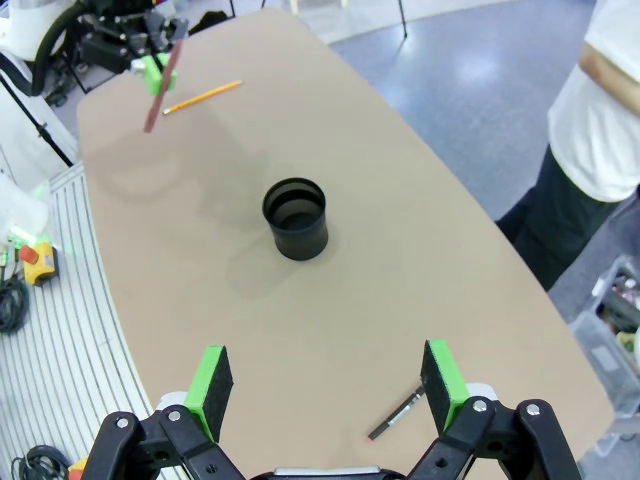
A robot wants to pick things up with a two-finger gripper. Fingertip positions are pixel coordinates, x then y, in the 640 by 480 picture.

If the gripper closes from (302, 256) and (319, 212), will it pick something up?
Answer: Yes

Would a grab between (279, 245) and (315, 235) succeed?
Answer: No

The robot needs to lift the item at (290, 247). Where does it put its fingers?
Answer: [[266, 233], [332, 226]]

